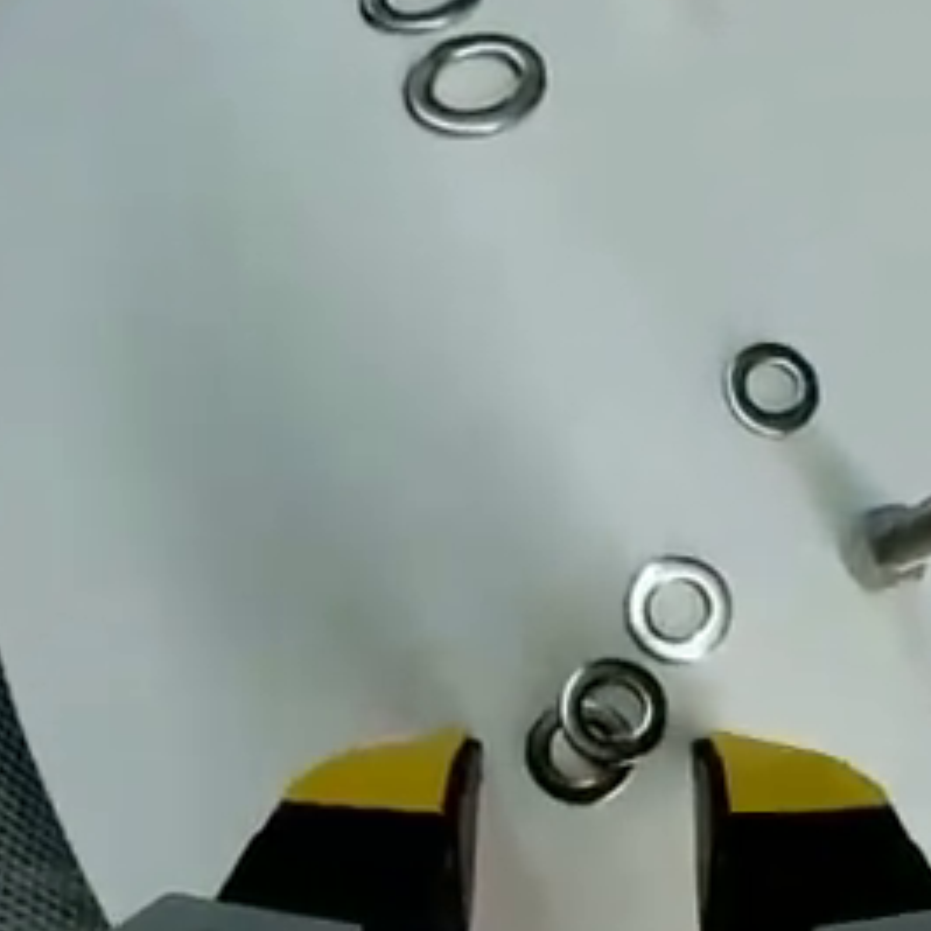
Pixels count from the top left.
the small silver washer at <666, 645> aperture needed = 2 cm
